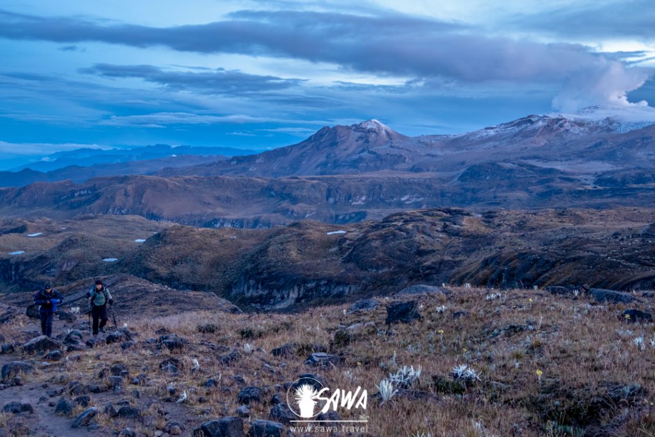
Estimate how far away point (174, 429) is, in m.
8.156
